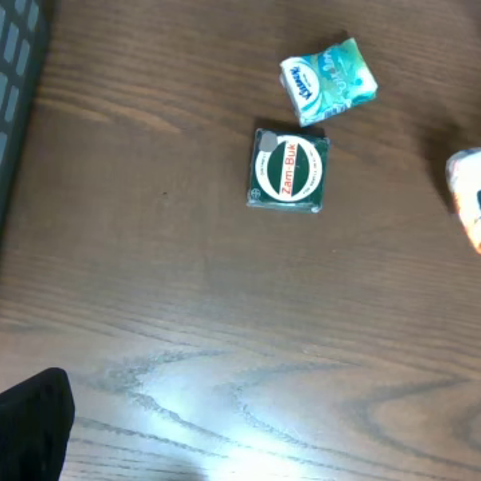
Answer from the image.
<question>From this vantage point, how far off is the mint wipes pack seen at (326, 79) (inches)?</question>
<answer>14.0 in.</answer>
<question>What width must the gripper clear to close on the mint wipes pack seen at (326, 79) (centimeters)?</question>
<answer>7.0 cm.</answer>
